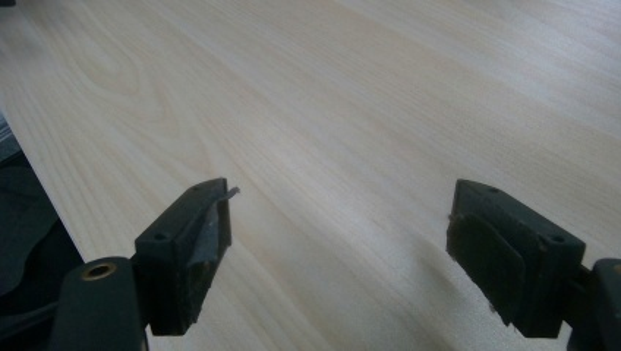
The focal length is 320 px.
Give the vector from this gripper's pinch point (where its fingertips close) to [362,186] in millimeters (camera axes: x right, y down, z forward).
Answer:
(14, -2, 27)

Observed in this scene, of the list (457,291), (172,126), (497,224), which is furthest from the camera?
(172,126)

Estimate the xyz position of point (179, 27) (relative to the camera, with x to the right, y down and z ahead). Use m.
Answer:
(-0.085, -0.097, 0.207)

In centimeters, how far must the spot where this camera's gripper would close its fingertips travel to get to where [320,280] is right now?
3.6

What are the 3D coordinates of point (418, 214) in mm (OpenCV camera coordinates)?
(45, 16, 131)

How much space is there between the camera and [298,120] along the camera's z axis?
16.0 centimetres

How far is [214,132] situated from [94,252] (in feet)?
0.25

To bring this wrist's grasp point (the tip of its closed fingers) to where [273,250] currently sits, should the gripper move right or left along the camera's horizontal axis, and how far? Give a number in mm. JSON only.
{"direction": "left", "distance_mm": 24}

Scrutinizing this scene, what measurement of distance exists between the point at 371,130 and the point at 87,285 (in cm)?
12.5

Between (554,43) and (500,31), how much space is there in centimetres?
2.7

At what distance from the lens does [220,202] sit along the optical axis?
9.0cm

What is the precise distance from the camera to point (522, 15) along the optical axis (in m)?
0.18

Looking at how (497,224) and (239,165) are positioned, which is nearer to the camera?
(497,224)

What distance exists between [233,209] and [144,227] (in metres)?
0.04

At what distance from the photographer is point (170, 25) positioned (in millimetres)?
208

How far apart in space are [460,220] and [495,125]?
7.9cm

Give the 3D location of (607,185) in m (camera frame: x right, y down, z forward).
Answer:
(0.121, 0.004, 0.129)

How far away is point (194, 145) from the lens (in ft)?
0.52

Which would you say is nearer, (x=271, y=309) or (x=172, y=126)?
(x=271, y=309)

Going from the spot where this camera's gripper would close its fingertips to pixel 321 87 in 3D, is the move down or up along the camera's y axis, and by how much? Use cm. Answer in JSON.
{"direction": "up", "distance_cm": 5.3}

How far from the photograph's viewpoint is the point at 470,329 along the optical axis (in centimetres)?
11.0

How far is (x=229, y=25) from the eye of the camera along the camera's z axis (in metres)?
0.20

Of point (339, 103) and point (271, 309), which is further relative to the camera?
point (339, 103)

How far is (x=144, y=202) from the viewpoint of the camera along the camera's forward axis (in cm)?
14.7

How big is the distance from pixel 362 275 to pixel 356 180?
0.135 ft

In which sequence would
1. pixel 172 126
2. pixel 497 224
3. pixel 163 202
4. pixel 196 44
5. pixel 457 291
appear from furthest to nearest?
pixel 196 44
pixel 172 126
pixel 163 202
pixel 457 291
pixel 497 224

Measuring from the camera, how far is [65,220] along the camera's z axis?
14.8 cm
